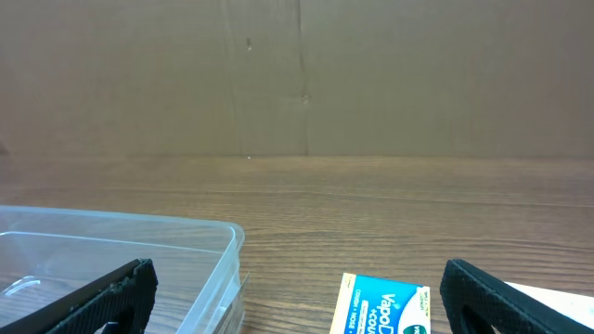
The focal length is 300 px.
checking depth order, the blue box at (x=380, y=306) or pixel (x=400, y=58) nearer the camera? blue box at (x=380, y=306)
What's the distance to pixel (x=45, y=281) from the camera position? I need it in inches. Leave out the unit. 14
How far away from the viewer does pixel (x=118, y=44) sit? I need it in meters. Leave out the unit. 0.62
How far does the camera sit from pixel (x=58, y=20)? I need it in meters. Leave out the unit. 0.62
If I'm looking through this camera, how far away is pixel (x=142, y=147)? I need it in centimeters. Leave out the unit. 72
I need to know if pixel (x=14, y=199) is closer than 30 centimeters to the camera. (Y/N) N
